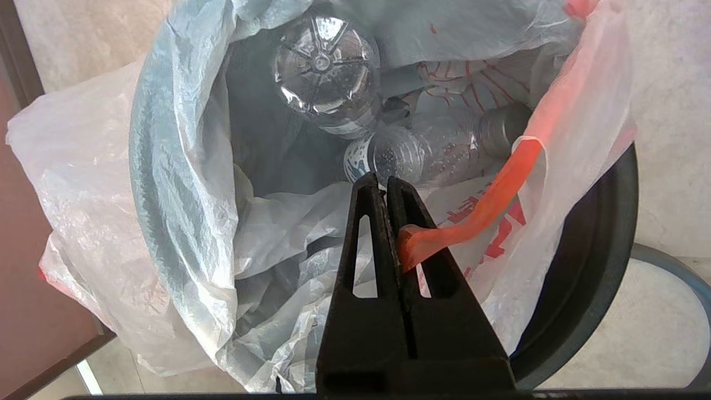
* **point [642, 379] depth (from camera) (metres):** 0.42
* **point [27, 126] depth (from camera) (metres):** 0.40
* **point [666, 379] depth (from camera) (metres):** 0.41
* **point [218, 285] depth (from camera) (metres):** 0.19
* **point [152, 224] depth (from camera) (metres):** 0.18
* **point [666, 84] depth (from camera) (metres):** 0.33
